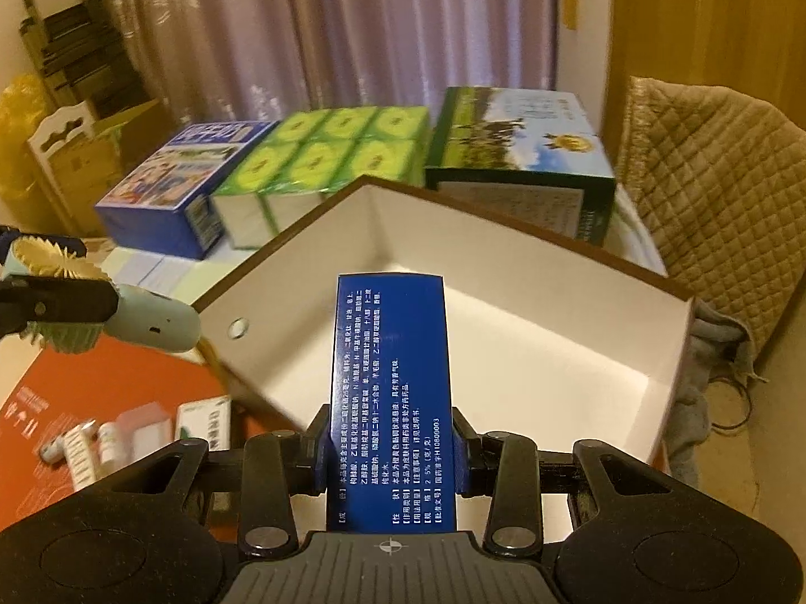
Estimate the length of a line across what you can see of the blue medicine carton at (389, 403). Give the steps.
Actual span ≈ 3.3 cm
Edges: (331, 403), (450, 403)
Apparent span = 450 - 331 = 119 px
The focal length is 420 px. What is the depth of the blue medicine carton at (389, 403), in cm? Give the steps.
Depth = focal length · actual span / apparent span = 420 · 3.3 / 119 = 11.6 cm
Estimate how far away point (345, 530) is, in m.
0.097
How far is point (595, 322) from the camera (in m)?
0.353
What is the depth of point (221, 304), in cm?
34.1
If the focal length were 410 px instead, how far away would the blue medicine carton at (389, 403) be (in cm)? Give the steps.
Depth = focal length · actual span / apparent span = 410 · 3.3 / 119 = 11.4 cm
